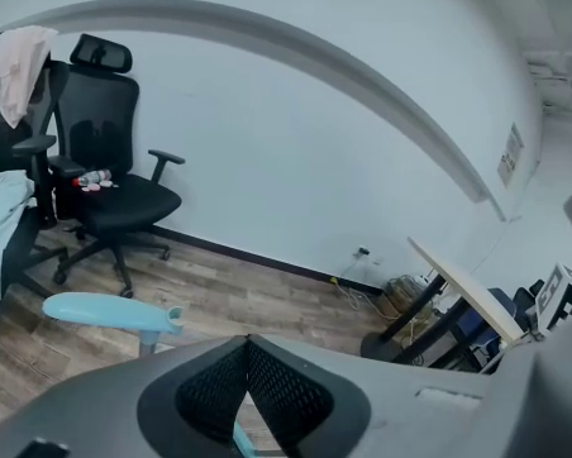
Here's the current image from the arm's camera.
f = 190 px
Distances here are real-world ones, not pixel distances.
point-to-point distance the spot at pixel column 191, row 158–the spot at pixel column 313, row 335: 1340 mm
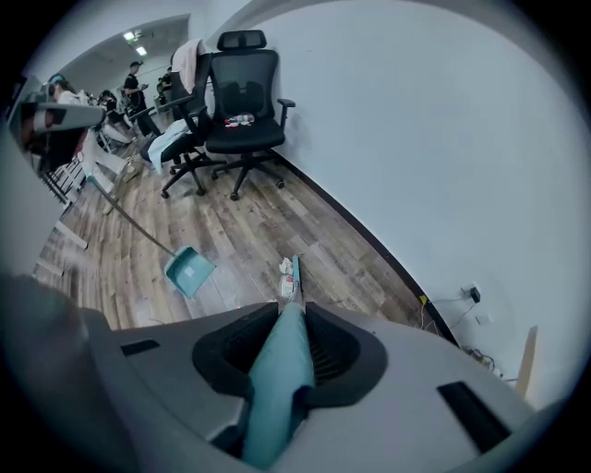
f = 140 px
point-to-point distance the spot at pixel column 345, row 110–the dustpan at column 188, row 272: 1300 mm
